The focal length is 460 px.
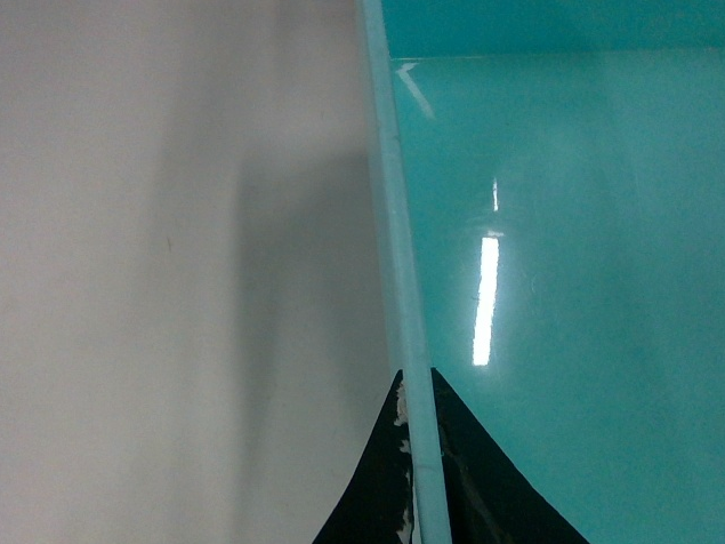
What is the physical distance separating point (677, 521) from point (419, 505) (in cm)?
14.2

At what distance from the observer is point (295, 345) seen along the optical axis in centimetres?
22.0

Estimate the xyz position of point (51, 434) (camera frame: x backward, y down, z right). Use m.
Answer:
(-0.201, 0.071, -0.135)

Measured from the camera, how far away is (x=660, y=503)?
0.512 feet

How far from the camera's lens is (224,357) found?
0.710 feet

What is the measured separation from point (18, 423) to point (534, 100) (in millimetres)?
266

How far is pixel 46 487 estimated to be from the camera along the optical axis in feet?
0.63

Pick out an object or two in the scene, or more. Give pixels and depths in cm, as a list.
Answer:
- white table [170,286]: 22.9 cm

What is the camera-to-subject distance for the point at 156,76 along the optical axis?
27.9 centimetres

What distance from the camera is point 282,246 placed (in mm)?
240

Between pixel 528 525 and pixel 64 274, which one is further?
pixel 64 274

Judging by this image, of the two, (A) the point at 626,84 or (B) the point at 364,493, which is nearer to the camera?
(B) the point at 364,493

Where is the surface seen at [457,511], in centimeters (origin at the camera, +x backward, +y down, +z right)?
(-6.9, 3.7, 1.4)

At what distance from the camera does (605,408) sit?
16.6cm

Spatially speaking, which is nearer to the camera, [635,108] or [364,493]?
[364,493]

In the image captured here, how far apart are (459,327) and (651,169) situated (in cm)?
11.2

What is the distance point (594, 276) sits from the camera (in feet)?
0.59

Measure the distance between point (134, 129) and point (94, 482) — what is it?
18.4 cm
